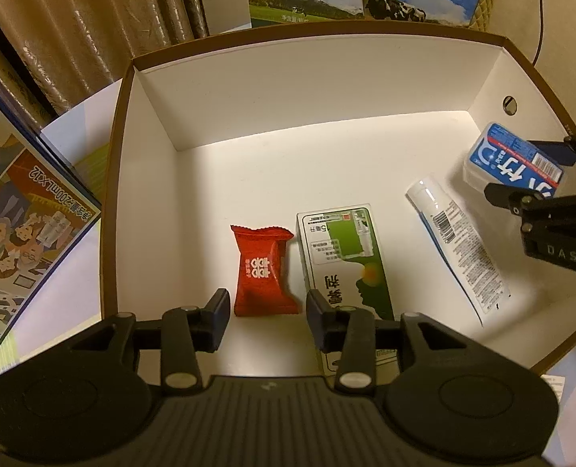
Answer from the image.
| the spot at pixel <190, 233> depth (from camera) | 237 mm |
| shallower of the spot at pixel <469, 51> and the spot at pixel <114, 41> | The spot at pixel <469, 51> |
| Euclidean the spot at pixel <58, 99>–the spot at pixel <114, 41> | 344 mm |
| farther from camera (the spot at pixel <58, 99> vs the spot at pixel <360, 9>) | The spot at pixel <58, 99> |
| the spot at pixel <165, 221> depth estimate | 203 mm |
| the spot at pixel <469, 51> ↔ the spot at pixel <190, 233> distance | 307 mm |
